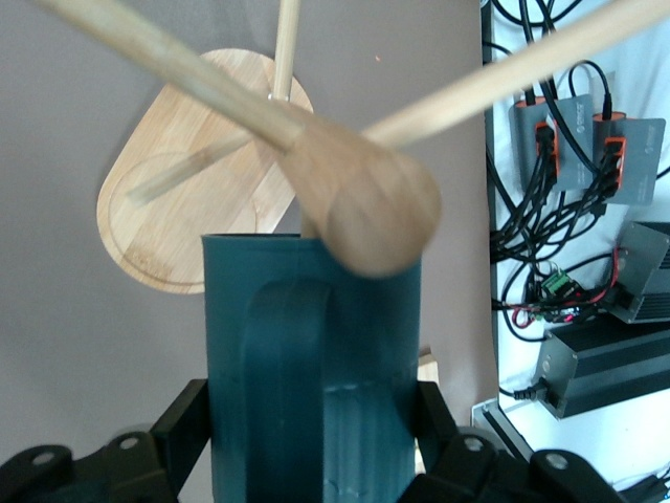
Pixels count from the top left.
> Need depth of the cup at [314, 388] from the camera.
0.094 m
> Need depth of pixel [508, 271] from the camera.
0.493 m
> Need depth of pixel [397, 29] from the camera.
0.337 m
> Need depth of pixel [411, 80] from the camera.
0.357 m
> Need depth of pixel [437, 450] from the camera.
0.119 m
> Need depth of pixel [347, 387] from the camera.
0.116 m
